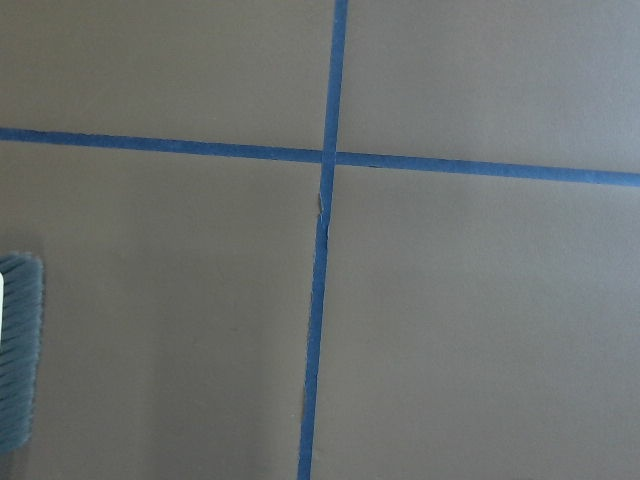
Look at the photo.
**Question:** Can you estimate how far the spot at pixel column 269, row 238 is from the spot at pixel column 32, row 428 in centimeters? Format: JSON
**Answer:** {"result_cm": 23.7}

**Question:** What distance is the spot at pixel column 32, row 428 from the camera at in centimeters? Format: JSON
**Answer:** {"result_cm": 35.9}

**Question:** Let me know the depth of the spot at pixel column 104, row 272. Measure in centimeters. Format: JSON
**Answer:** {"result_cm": 36.0}

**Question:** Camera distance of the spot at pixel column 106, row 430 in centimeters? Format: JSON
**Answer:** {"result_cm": 35.8}

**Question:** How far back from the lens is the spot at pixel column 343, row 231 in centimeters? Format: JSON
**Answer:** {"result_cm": 35.6}

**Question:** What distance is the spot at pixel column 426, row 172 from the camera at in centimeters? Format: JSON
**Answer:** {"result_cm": 35.5}

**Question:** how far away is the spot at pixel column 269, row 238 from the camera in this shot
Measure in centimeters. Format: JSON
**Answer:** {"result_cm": 35.7}

